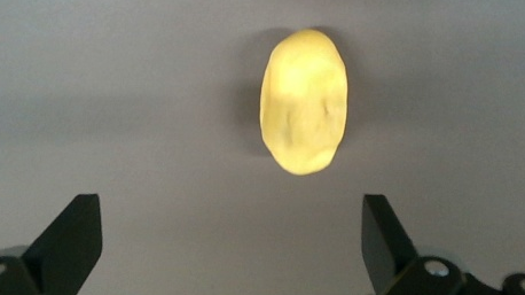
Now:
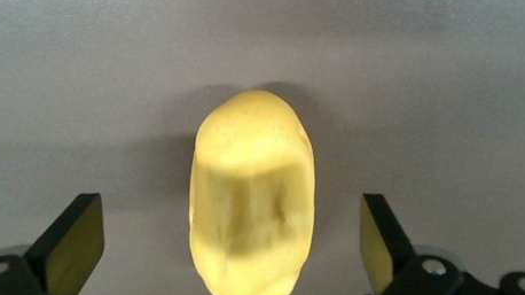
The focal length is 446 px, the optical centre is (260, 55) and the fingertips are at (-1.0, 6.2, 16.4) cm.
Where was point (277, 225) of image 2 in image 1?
[323, 115]
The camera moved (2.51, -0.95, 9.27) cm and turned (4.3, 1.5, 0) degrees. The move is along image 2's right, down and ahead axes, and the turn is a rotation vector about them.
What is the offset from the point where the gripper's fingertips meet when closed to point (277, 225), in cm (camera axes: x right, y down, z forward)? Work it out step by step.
Same point in image 1: (323, 115)
Lens distortion: small
Without the rotation = (323, 115) rotated by (-4.3, -1.5, 0) degrees = (312, 149)
Parallax in y = 149 - 225 = -76 px
Pixels from centre = 149 - 55 = 94 px
Depth = (focal length * move down - pixels from centre * move ahead) / parallax = (446 * (-0.95) - 94 * 9.27) / (-76) = (-423.7 - 871.38) / (-76) = -1295.08 / (-76) = 17.0 cm
Right of the camera = (x - centre x) * depth / focal length = (277 - 260) * 17.0 / 446 = 0.6 cm
Down from the camera = (y - centre y) * depth / focal length = (225 - 55) * 17.0 / 446 = 6.5 cm
Offset = (right, down, depth) - fingertips = (0.6, 6.5, 17.0) - (-1.0, 6.2, 16.4) = (1.6, 0.3, 0.6) cm
Between the fingers? maybe
